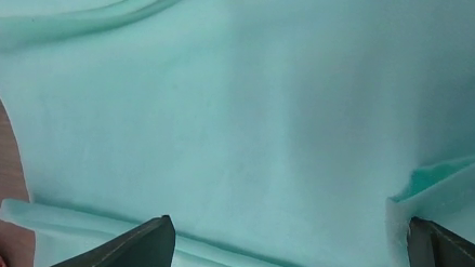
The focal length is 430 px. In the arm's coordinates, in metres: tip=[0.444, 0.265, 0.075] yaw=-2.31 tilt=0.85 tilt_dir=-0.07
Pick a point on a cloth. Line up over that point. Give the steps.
Cloth: at (294, 85)
Spot straight below the gripper: (362, 193)
Gap right in the picture ≈ -0.035 m
Gap up in the picture ≈ 0.048 m
Picture right, in the arm's axes = (cos(yaw), sin(yaw)) = (cos(-2.31), sin(-2.31)) = (-0.674, -0.739)
Picture up, in the arm's axes = (-sin(yaw), cos(yaw)) = (0.739, -0.674)
Move = gap right * picture right + gap up * picture up = -0.035 * (-0.674, -0.739) + 0.048 * (0.739, -0.674) = (0.059, -0.006) m
New position = tip + move = (0.444, 0.265) + (0.059, -0.006) = (0.503, 0.259) m
Length of the move = sqrt(0.059^2 + (-0.006)^2) = 0.059 m
Lined up already (within 0.02 m)? 0.059 >= 0.02, so no
